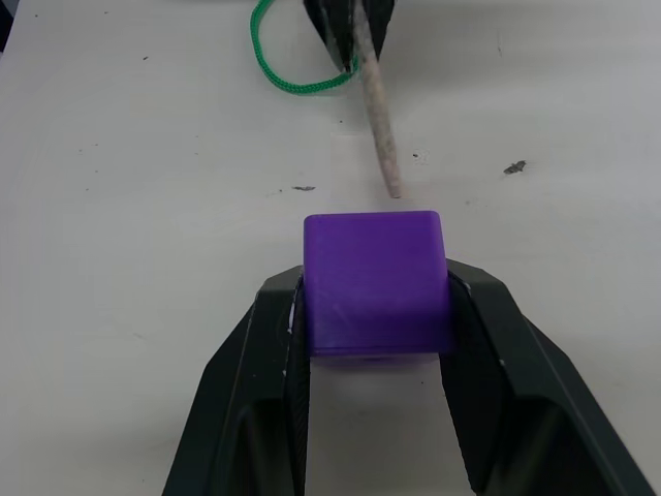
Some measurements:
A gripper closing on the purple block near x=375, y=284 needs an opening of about 1.1in.
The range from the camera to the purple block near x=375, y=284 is 3.1in.
